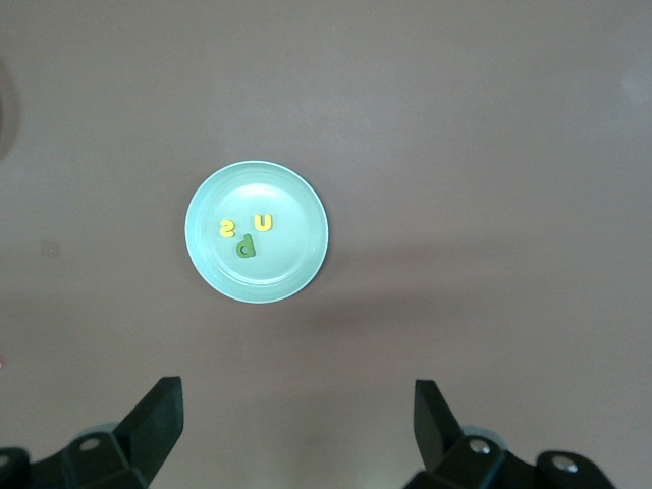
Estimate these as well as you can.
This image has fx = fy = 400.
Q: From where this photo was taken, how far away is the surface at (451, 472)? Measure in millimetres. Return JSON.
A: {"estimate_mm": 95}
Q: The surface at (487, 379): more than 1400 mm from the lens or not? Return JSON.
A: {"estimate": false}
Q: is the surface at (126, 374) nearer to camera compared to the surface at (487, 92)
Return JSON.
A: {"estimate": false}
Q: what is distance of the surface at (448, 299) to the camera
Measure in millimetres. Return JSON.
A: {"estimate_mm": 575}
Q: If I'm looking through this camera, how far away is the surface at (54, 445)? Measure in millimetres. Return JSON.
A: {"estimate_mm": 633}
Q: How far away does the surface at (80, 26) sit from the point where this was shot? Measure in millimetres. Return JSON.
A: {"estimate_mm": 530}
